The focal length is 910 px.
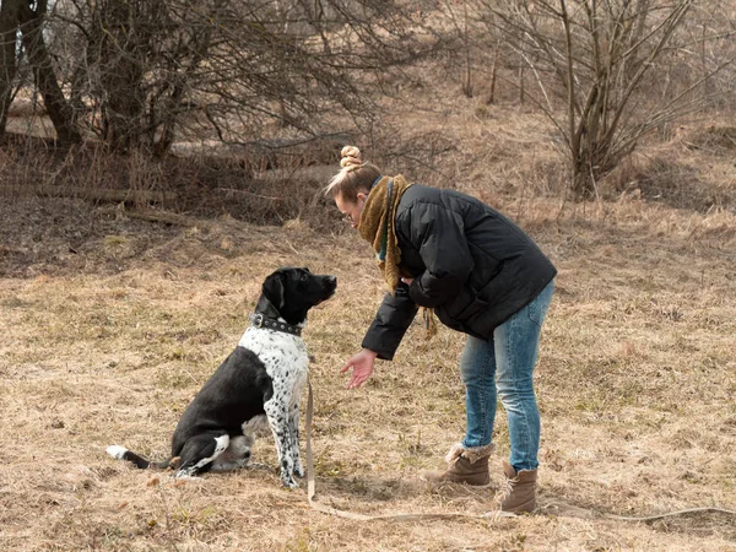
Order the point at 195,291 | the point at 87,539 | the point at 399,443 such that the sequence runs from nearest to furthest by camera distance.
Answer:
1. the point at 87,539
2. the point at 399,443
3. the point at 195,291

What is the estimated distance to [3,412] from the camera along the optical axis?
19.8ft

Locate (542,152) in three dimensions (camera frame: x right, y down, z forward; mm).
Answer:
(3006, -2120, 15719)

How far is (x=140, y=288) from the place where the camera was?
9633 millimetres

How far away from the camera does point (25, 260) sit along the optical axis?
410 inches

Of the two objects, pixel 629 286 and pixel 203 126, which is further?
pixel 203 126

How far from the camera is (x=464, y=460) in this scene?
5.01m

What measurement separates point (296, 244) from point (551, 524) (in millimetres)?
7361

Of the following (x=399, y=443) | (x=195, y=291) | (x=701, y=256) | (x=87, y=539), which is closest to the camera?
(x=87, y=539)

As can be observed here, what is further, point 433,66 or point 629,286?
point 433,66

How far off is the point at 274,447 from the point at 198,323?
284 cm

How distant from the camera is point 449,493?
16.3 feet

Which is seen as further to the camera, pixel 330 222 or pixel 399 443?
pixel 330 222

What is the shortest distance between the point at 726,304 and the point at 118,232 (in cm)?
710

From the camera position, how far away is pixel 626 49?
12.9m

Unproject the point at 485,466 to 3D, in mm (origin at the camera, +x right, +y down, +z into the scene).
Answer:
(647, 1054, 5051)

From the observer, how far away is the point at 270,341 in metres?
5.02

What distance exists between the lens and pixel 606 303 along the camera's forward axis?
939cm

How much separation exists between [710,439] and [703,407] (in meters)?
0.67

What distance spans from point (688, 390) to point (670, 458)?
1.45 metres

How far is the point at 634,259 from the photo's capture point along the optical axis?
36.9 ft

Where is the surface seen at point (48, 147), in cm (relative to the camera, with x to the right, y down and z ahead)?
(-447, -179, 1279)

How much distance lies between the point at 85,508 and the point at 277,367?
1.22 metres
